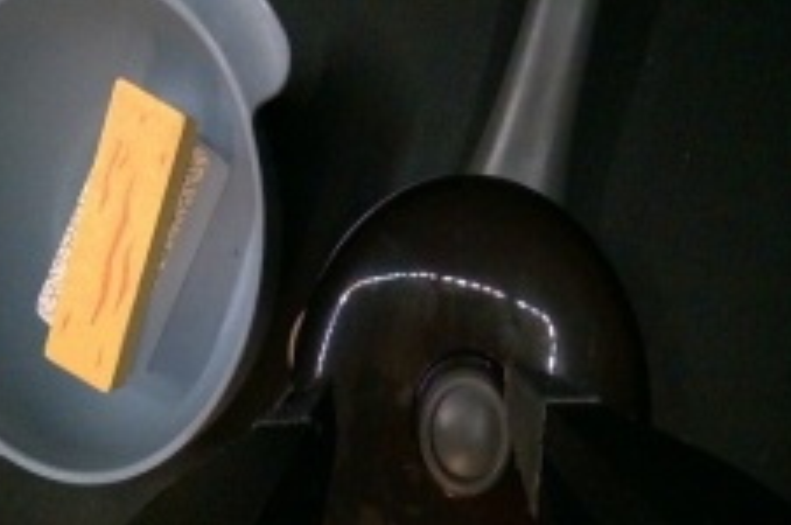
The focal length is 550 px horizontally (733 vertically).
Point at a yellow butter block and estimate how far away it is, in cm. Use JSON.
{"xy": [145, 148], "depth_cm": 17.6}
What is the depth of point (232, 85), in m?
0.155
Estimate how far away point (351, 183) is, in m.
0.207
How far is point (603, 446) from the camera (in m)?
0.099
